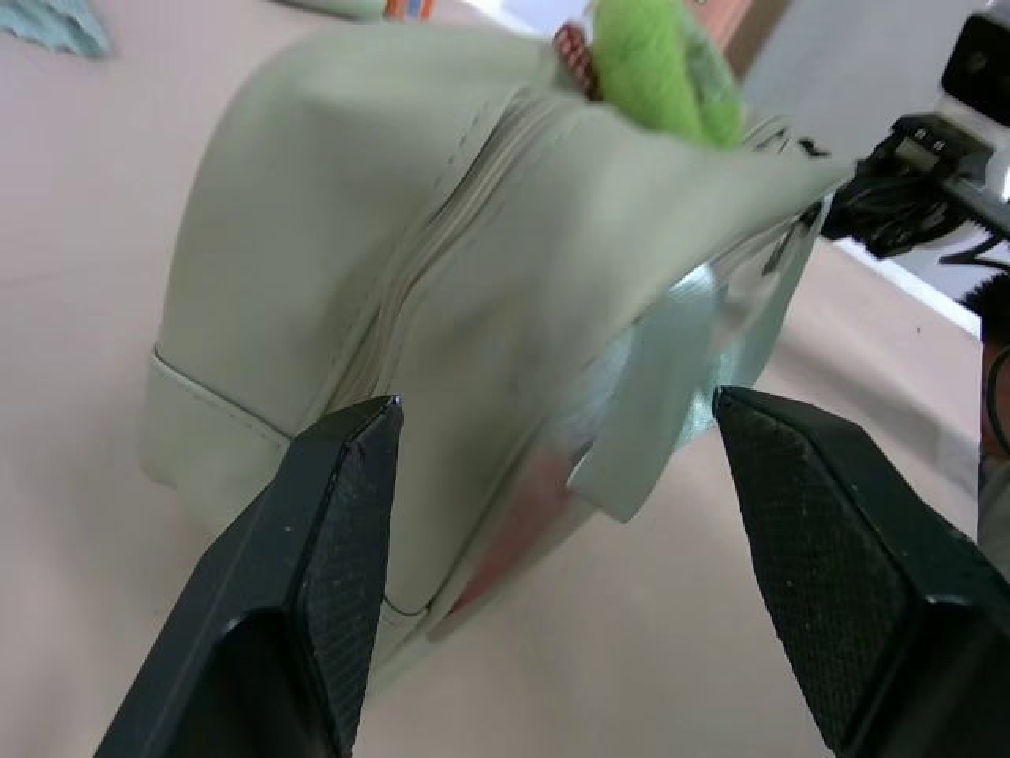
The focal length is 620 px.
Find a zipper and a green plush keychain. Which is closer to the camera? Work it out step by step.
Zipper: pixel (527, 117), depth ≈ 10.9 cm
Green plush keychain: pixel (665, 71), depth ≈ 13.2 cm
Comparison: 10.9 < 13.2
Answer: zipper
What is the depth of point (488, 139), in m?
0.11
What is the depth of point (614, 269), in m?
0.10
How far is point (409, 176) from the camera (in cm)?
11.3
